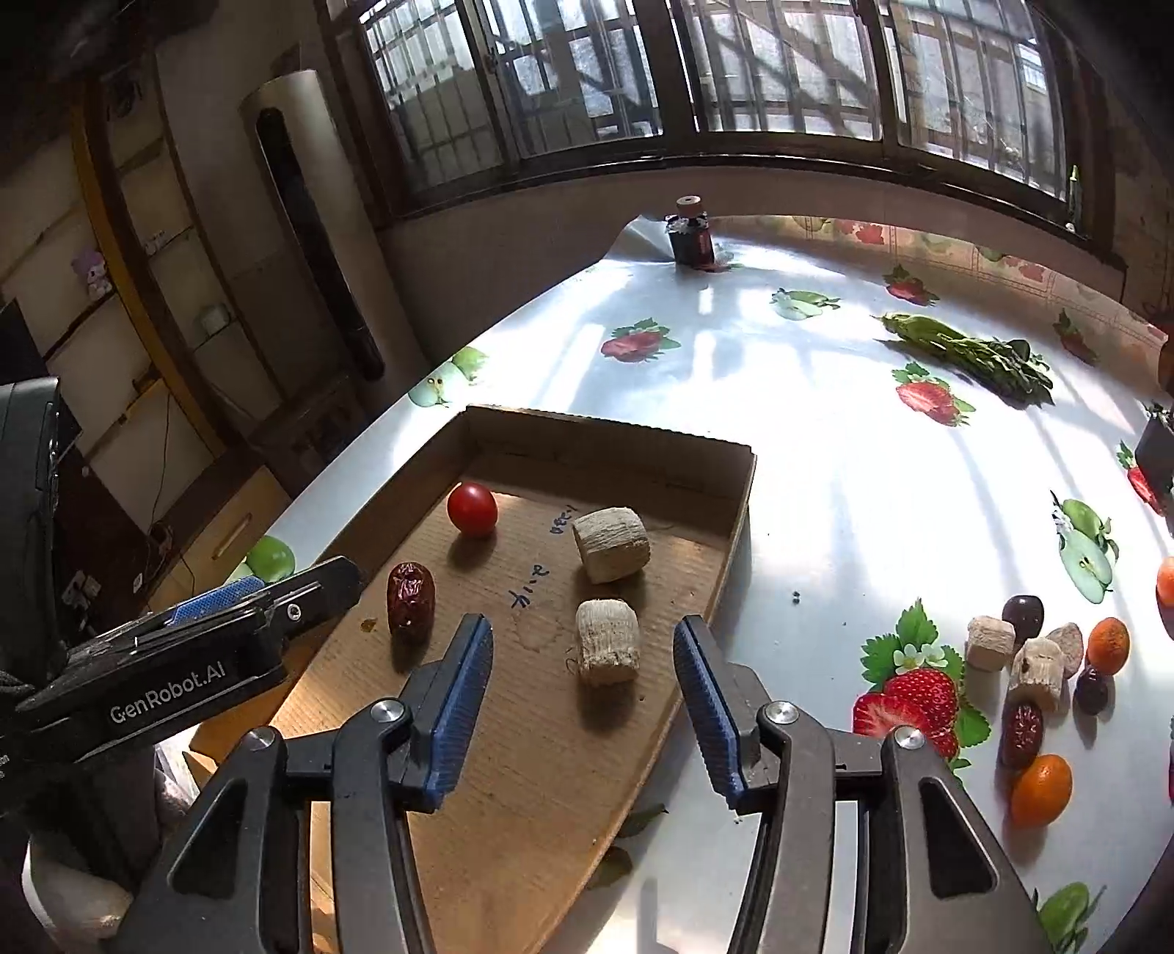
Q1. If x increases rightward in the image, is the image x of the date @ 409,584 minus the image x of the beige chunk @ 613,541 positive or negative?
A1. negative

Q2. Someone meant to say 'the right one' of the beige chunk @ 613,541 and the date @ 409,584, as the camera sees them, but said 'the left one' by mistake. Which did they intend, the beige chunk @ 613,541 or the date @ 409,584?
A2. the beige chunk

